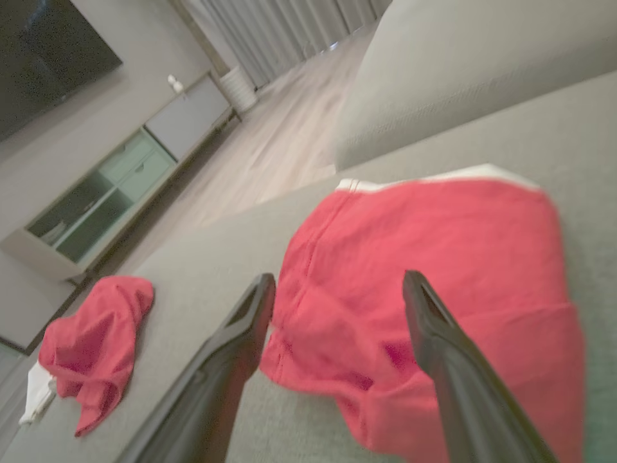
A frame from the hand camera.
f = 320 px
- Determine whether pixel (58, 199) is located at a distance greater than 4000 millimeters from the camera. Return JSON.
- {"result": false}
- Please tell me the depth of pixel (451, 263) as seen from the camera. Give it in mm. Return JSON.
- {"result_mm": 149}
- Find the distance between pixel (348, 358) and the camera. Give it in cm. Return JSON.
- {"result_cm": 14.0}
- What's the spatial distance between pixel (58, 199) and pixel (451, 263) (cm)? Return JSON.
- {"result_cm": 222.2}
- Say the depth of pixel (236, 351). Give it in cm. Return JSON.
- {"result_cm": 7.7}
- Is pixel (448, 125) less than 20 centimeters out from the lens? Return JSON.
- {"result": false}
